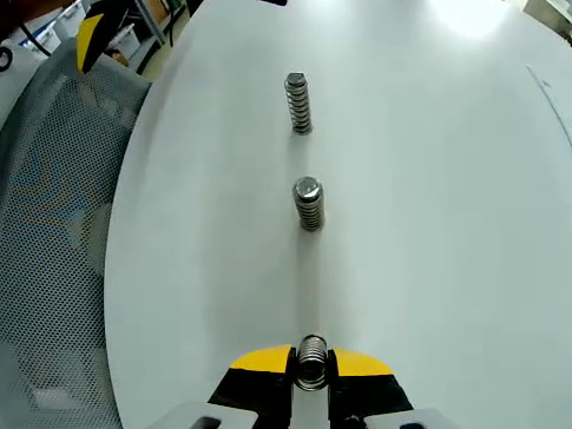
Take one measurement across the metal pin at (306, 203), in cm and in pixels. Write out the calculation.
Actual span ~ 1.5 cm
Opposite edges: (295, 204), (324, 203)
Span in pixels = sqrt((324 - 295)**2 + (204 - 203)**2) = 29 px
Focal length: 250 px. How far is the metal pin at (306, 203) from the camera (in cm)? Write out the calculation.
Distance from the camera = focal length * actual span / span in pixels = 250 * 1.5 / 29 = 12.9 cm
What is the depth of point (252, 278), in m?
0.17
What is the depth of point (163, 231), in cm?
18.1
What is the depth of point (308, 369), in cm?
9.7
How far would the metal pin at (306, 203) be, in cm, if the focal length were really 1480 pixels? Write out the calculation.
Distance from the camera = focal length * actual span / span in pixels = 1480 * 1.5 / 29 = 76.6 cm
